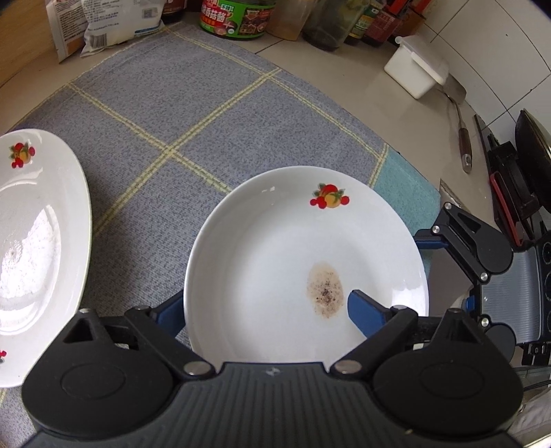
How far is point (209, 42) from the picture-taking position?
0.248 meters

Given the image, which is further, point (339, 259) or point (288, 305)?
point (339, 259)

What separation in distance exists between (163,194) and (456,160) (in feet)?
1.478

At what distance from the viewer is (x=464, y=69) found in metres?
0.501

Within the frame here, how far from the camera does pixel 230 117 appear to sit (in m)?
0.212

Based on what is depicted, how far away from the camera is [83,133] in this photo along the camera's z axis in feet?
0.537

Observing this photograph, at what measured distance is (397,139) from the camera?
29.9 cm

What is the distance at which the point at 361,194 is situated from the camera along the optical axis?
0.606 ft

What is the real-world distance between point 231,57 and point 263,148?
13.8 cm

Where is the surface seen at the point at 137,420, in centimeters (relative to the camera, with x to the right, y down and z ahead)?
(-2.9, 4.0, 3.7)

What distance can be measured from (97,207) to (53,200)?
1.45 inches

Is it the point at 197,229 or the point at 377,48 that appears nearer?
the point at 197,229

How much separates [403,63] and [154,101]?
400 mm

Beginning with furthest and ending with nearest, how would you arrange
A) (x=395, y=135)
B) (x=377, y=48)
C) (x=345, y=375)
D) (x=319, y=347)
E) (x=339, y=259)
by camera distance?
(x=377, y=48), (x=395, y=135), (x=339, y=259), (x=319, y=347), (x=345, y=375)

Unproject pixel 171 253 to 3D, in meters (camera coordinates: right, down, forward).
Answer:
(-0.067, 0.017, 0.160)

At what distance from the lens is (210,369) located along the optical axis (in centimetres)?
6.1

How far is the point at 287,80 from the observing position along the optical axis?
256mm

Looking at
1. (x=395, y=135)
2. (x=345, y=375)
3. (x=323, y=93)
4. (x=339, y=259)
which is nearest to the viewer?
(x=345, y=375)

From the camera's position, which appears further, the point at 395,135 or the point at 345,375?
the point at 395,135

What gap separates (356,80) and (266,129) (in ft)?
0.676

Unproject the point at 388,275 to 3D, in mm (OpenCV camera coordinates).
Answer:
(92, 38, 192)

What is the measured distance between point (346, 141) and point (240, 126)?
0.110 metres

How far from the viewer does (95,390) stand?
0.041 m
